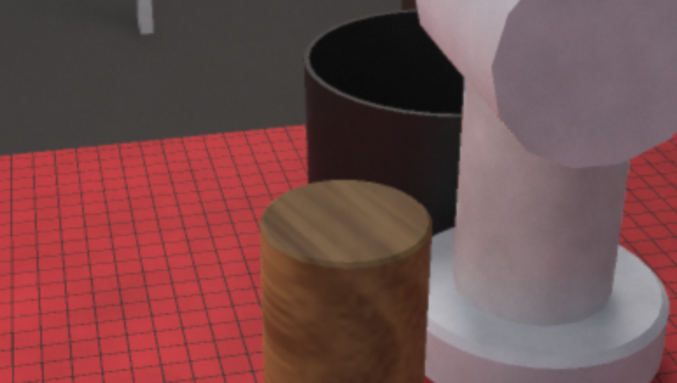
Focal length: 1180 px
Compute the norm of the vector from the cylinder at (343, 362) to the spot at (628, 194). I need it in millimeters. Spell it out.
Five hundred forty-four millimetres.
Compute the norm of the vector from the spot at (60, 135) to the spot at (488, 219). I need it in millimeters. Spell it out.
Two thousand ten millimetres.
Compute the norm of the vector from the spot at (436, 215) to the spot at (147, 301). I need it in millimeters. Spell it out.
One hundred seventy millimetres.
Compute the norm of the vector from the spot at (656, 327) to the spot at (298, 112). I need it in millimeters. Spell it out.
Two thousand thirteen millimetres.
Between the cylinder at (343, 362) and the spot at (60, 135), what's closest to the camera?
The cylinder at (343, 362).
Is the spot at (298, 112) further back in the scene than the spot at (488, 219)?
Yes.
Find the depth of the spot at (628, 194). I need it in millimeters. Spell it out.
Seven hundred sixty-eight millimetres.
